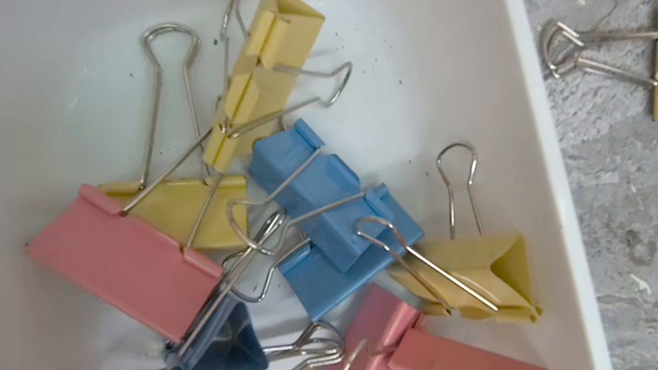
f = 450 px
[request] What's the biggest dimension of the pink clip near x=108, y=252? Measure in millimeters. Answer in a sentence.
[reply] The object referred to as the pink clip near x=108, y=252 is roughly 49 mm long.
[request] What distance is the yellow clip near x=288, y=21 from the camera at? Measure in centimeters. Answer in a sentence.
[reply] Along the camera's viewing axis, the yellow clip near x=288, y=21 is 12.4 cm out.
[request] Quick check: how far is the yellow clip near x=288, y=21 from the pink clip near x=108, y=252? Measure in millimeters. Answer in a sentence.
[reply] Taking depth into account, the yellow clip near x=288, y=21 and the pink clip near x=108, y=252 are 84 mm apart.
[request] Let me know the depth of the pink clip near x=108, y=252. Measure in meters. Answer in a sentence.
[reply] The depth of the pink clip near x=108, y=252 is 0.138 m.
